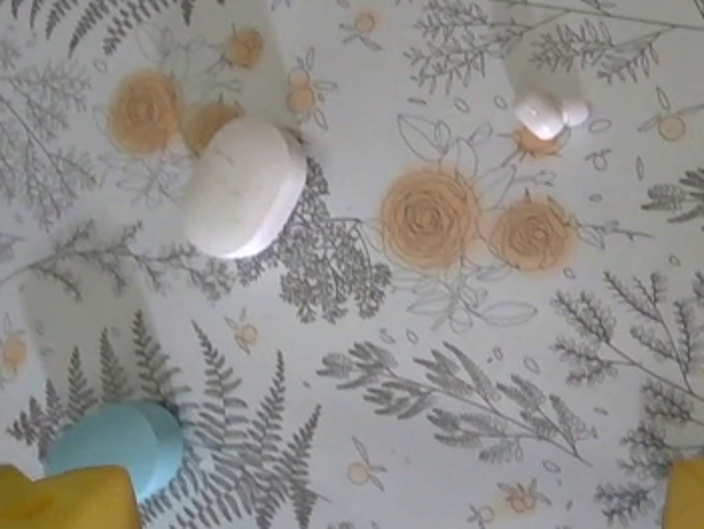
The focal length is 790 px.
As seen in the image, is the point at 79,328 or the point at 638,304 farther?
the point at 79,328

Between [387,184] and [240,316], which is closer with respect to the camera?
[387,184]

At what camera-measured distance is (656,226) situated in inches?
11.05

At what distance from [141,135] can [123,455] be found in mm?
142

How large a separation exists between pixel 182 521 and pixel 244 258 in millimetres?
114

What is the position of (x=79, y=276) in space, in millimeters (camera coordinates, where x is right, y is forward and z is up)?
(-127, 373, -5)

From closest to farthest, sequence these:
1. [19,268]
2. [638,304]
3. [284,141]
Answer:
[638,304] → [284,141] → [19,268]

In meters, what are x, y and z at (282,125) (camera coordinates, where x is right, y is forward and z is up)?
(-0.030, 0.339, 0.060)

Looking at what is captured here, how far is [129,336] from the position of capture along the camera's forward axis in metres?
0.36

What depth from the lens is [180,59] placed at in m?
0.36

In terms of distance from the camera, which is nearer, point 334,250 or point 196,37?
point 334,250

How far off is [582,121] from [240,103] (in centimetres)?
14.9

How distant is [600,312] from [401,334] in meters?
0.08

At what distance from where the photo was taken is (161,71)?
365 mm

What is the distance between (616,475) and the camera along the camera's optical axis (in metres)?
0.28

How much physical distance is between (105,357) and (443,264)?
16.3cm

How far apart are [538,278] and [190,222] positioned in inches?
5.55

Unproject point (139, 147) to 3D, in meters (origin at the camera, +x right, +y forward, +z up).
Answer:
(-0.098, 0.366, 0.054)

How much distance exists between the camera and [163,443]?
0.33 m

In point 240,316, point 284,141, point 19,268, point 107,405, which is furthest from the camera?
point 19,268

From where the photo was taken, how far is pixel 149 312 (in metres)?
0.36

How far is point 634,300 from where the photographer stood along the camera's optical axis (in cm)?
28.2

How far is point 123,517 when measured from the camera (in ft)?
0.31
